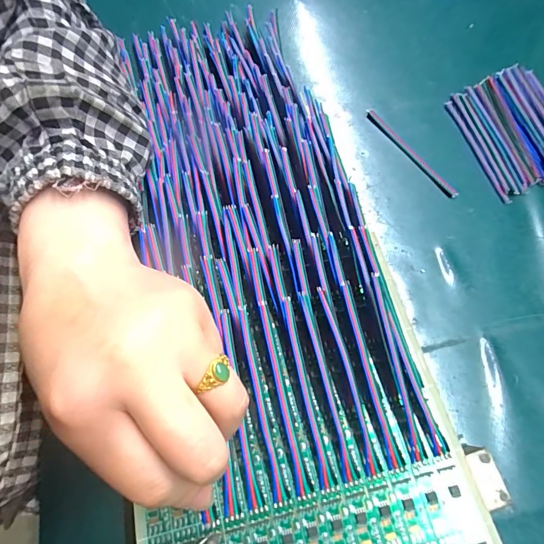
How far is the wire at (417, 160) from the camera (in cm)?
28.2
